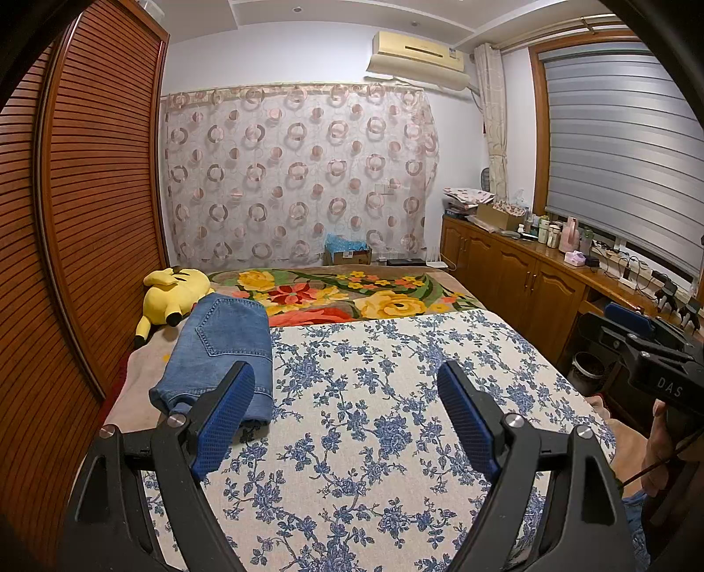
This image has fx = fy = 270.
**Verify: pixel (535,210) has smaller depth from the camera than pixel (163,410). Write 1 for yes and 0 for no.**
0

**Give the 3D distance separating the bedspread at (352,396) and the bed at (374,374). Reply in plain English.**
Straight-line distance, the bedspread at (352,396) to the bed at (374,374): 5.7 centimetres.

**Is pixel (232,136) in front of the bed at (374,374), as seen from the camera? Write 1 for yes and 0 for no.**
0

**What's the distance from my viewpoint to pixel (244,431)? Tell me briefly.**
Pixel (244,431) is at a depth of 29.6 centimetres.

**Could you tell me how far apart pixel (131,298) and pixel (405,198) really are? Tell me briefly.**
distance from pixel (131,298) to pixel (405,198) is roughly 198.4 centimetres

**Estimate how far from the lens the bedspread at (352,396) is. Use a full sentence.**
By my estimate, the bedspread at (352,396) is 36.4 centimetres from the camera.

